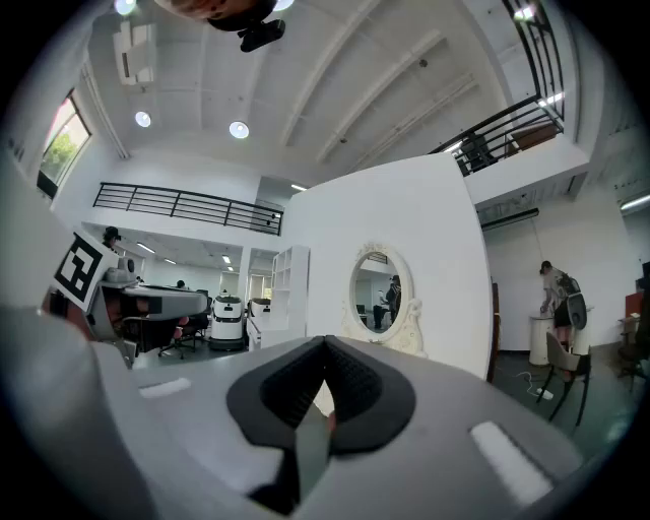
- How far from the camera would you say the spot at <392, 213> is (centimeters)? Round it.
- 101 cm
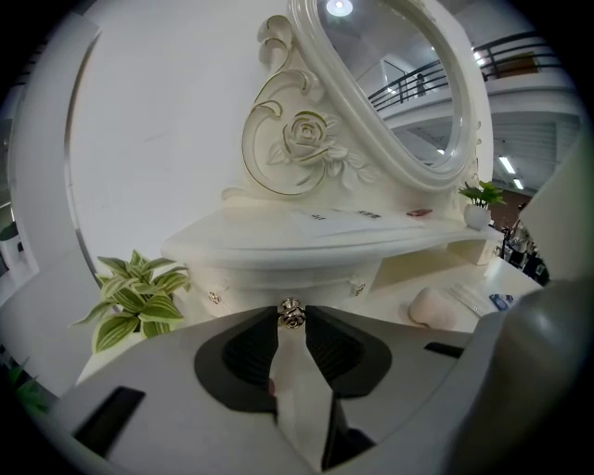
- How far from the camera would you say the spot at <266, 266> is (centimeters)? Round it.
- 8 cm
